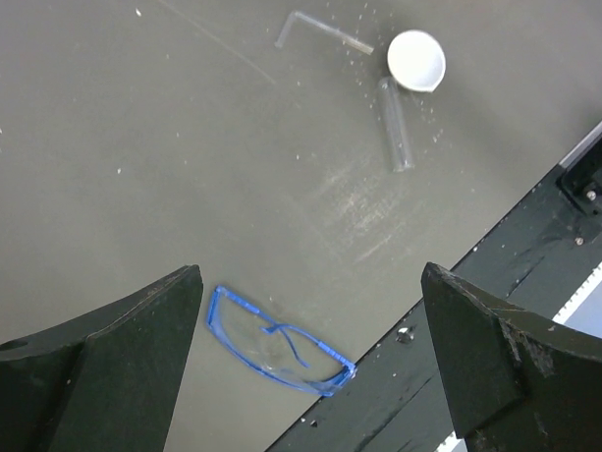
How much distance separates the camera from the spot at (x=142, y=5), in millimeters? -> 380 millimeters
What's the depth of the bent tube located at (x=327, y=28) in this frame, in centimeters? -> 40.8 centimeters
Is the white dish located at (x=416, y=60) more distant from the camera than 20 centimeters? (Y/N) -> Y
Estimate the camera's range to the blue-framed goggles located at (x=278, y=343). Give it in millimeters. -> 363 millimeters
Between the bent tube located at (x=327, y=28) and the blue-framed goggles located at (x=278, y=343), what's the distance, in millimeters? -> 329 millimeters
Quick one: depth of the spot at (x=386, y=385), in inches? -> 14.6 inches
